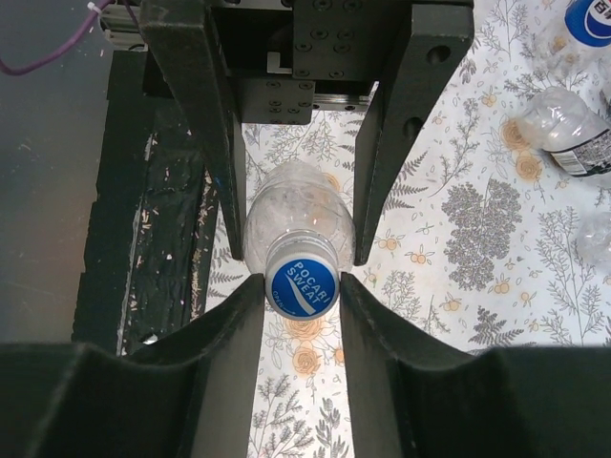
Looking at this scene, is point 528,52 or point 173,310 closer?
point 173,310

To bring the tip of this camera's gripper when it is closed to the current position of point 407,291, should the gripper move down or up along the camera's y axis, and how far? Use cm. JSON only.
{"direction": "down", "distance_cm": 4.5}

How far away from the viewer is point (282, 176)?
0.21 metres

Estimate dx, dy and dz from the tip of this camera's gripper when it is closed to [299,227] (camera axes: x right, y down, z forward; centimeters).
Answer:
(-0.2, -2.2, 2.5)

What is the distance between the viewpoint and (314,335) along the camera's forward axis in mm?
403

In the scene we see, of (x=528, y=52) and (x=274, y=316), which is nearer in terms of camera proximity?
(x=274, y=316)

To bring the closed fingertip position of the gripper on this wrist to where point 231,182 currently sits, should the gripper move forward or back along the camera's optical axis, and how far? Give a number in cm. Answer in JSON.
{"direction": "forward", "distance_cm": 2.0}

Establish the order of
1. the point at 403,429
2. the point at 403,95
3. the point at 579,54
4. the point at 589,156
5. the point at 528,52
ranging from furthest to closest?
the point at 528,52
the point at 579,54
the point at 589,156
the point at 403,95
the point at 403,429

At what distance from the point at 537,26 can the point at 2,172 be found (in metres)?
0.66

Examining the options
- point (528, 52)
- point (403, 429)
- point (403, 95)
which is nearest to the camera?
point (403, 429)

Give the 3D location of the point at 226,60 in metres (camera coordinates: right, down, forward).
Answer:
(-0.035, -0.077, 0.167)

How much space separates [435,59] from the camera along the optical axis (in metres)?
0.13

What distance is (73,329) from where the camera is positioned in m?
0.41

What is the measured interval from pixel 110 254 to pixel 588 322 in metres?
0.53

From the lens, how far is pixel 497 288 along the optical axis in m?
0.41

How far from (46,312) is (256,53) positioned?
39.6 cm

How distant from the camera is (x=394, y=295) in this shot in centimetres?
40.9

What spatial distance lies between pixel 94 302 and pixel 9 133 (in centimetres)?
22.8

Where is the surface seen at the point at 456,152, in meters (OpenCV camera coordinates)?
(0.174, -0.093, 0.431)

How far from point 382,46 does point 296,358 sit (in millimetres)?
331

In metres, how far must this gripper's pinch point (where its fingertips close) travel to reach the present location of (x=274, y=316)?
0.27

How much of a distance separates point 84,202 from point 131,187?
0.06 meters

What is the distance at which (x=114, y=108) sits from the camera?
440 millimetres

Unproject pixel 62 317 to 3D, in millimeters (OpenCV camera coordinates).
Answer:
(-267, 92, 407)

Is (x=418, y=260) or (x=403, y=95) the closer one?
(x=403, y=95)

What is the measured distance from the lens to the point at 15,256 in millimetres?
417

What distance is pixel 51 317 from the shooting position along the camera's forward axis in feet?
1.34
